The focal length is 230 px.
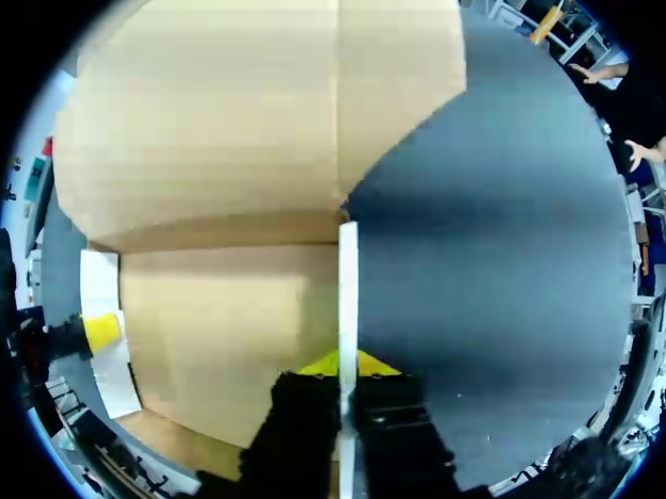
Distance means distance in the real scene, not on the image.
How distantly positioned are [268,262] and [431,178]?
10.1 centimetres

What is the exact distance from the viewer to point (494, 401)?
9.5 centimetres

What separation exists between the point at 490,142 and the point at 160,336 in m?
0.27

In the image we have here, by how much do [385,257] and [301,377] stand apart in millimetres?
69

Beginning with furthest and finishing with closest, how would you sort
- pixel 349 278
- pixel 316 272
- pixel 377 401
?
1. pixel 316 272
2. pixel 349 278
3. pixel 377 401

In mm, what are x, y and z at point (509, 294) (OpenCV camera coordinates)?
(108, 26, 104)

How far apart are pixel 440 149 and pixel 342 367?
0.427 ft

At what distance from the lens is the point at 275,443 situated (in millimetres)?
42

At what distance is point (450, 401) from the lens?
3.85 inches

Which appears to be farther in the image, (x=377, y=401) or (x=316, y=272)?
(x=316, y=272)

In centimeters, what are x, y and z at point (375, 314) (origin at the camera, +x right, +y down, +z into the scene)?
(2.1, 3.2, 10.7)

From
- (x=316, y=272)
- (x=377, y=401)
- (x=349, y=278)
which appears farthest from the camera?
(x=316, y=272)

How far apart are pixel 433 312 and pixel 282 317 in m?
0.08

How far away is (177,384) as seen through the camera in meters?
0.11

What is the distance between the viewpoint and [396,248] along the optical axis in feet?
0.36

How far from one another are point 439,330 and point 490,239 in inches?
2.44

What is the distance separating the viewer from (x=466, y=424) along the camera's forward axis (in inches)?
3.71

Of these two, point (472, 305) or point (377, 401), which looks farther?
point (472, 305)

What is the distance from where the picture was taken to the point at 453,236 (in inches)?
4.34

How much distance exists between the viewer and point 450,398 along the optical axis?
98 mm

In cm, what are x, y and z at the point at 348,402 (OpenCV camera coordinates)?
(0.6, 6.2, 7.6)

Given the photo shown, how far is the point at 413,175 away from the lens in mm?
115
